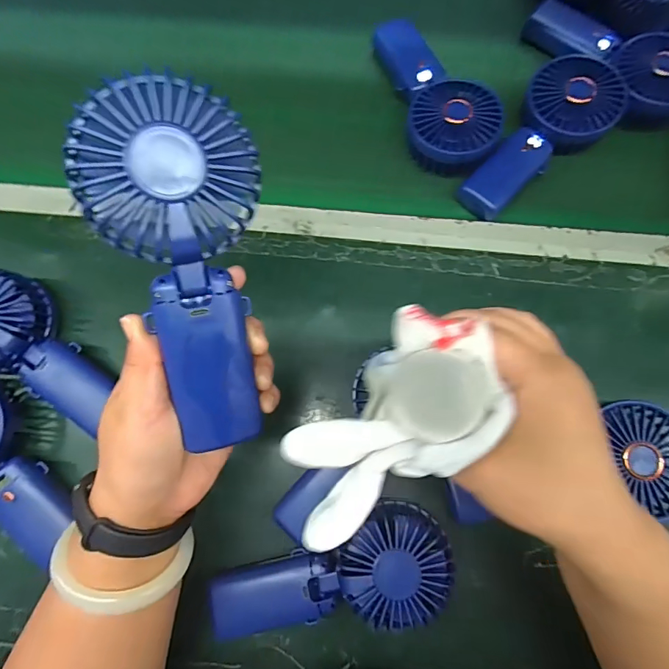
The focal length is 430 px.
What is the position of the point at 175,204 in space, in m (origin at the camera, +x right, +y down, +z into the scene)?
(-0.072, -0.059, 0.193)

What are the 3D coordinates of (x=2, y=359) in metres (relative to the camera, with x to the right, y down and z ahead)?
(-0.276, 0.021, 0.356)

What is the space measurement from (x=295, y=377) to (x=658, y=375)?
32.0 centimetres

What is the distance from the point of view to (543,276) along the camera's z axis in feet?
1.282

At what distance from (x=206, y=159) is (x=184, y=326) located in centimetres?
7.9

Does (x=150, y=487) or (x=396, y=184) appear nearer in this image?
(x=150, y=487)

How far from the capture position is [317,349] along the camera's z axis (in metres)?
0.391

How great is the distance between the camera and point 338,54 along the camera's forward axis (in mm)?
471

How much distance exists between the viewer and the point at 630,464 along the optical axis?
1.030 feet

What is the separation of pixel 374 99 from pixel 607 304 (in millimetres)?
316

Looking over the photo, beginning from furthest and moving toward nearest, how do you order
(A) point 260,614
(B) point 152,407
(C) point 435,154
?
(C) point 435,154, (A) point 260,614, (B) point 152,407

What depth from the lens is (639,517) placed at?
204 millimetres

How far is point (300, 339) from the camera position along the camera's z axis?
39.1cm

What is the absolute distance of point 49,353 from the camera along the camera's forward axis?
35.7cm

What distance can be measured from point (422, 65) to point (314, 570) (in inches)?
18.36

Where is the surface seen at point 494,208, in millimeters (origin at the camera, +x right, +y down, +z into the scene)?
(148, -117, 397)

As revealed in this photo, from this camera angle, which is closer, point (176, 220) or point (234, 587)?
point (176, 220)

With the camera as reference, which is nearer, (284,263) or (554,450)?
(554,450)

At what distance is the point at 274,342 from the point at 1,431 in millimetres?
223

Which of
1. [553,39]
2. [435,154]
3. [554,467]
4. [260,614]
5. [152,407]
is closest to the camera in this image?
[554,467]

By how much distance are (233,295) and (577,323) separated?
1.033 feet

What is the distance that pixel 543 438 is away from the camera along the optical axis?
186 mm

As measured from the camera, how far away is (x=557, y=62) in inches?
16.02
